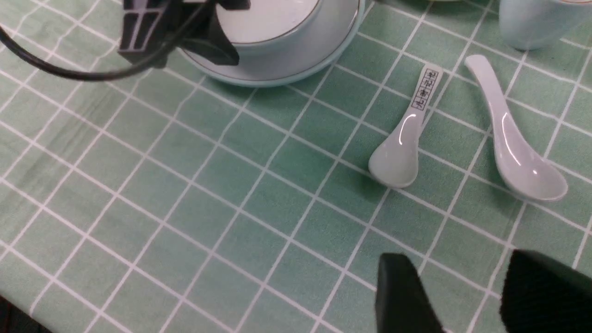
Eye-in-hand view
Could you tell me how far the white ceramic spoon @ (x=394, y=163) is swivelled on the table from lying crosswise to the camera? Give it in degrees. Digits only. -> 65
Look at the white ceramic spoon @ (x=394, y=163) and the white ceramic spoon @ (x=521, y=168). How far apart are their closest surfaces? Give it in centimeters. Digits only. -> 2.0
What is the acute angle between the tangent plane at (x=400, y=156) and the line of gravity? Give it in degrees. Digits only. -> 68
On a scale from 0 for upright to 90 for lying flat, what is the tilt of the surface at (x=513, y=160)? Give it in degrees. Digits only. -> 74
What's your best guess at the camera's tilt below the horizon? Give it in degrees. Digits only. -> 69
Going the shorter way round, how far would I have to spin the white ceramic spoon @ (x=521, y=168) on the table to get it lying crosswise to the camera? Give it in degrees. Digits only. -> 74
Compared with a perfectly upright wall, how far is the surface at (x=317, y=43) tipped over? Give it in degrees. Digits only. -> 62
